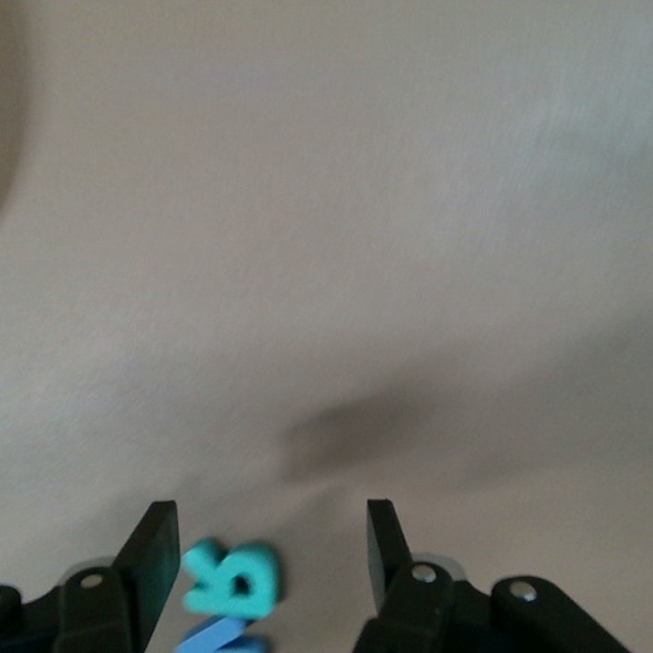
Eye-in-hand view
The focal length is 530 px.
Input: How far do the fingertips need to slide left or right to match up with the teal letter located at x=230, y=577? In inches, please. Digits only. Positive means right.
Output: -0.7
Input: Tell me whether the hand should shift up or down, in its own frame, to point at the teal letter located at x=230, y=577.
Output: down
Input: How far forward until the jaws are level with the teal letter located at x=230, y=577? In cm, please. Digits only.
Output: 3.3
